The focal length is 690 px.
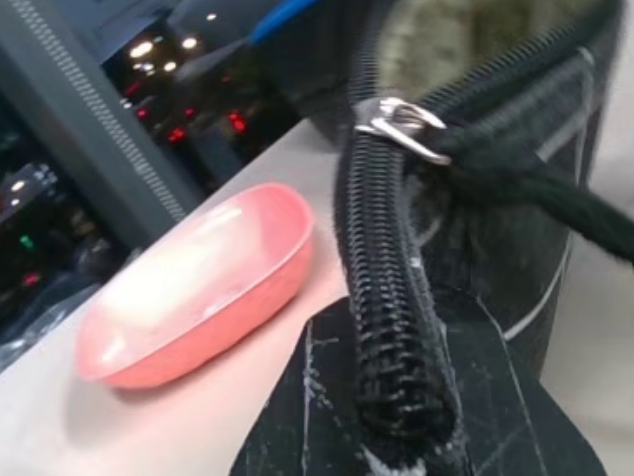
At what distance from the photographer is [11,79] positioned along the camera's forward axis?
0.74 metres

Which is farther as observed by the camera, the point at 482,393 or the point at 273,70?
the point at 273,70

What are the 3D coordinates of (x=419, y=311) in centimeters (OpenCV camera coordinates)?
(1.0, 0.7, 6.8)

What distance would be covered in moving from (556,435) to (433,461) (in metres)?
0.01

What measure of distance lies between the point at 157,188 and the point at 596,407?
0.70 metres

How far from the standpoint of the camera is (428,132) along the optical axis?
3.69 inches

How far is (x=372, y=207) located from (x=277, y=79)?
427 mm

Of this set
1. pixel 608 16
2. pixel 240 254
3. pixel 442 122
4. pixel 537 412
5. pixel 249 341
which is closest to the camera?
pixel 537 412

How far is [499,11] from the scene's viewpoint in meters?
0.16

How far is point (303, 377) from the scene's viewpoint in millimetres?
72

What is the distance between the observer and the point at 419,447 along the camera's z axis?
0.06 m

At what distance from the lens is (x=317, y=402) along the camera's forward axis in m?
0.07

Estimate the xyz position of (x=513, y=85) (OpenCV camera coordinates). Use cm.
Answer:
(3.1, -2.4, 11.1)

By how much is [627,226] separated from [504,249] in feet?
0.06

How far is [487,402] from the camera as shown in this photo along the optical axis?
0.07 meters

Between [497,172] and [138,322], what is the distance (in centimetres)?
34.7

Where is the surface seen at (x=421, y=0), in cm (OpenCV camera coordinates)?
(2.2, -5.0, 15.2)

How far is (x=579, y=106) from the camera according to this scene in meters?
0.12

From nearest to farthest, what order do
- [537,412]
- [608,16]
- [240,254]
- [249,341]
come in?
[537,412]
[608,16]
[249,341]
[240,254]

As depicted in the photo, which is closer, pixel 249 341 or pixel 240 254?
pixel 249 341

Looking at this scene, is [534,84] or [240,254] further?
[240,254]

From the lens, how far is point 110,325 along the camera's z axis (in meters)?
0.41
